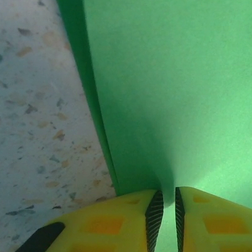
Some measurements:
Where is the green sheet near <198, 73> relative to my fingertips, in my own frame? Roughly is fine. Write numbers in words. right one centimetre; up five centimetres; forward one centimetre
